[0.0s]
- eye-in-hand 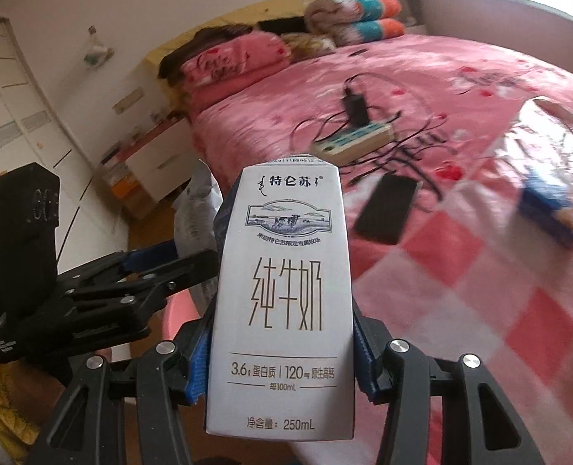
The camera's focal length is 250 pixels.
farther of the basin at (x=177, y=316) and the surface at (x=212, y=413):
The basin at (x=177, y=316)
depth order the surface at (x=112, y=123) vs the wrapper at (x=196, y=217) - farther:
The surface at (x=112, y=123)
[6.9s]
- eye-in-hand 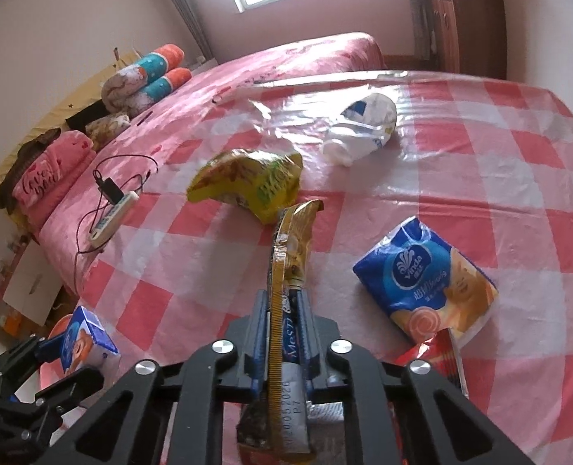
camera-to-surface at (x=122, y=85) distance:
132.8 cm
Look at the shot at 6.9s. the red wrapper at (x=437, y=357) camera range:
8.9 cm
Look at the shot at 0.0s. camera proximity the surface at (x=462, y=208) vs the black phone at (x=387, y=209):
The surface at (x=462, y=208)
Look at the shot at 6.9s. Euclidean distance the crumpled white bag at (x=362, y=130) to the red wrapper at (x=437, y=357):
18.5 cm
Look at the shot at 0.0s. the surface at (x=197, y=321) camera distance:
9.0 cm
